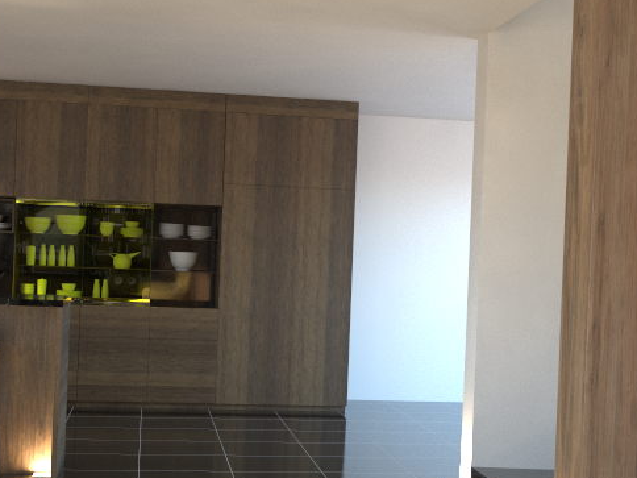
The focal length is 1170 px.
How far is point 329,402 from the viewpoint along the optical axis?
10.1 m

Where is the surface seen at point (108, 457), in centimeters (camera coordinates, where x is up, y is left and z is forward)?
(-141, 135, 751)

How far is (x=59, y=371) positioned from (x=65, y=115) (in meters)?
3.55

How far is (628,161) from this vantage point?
166 inches

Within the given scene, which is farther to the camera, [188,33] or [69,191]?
[69,191]

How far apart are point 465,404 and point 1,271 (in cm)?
514

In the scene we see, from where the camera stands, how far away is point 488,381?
680 cm

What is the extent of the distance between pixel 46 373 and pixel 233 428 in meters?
2.33

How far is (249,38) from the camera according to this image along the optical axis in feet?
24.1

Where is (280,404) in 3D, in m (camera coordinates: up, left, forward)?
(-1.43, 0.32, 10.01)

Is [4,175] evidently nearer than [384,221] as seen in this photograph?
Yes

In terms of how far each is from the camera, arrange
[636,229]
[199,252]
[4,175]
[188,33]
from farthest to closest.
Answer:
[199,252], [4,175], [188,33], [636,229]

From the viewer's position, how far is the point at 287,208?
10032mm

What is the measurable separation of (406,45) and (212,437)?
10.4ft

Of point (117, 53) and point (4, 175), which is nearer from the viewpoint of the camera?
point (117, 53)

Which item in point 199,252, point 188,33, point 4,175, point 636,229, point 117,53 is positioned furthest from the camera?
point 199,252

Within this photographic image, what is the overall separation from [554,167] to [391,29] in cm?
125

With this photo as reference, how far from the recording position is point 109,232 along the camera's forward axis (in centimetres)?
1022

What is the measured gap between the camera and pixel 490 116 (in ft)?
22.4

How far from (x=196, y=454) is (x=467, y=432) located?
1.91 m

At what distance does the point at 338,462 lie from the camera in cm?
762

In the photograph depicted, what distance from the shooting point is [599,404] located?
4.38m

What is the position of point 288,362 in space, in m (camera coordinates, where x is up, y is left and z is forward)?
(-1.06, 0.25, 10.03)
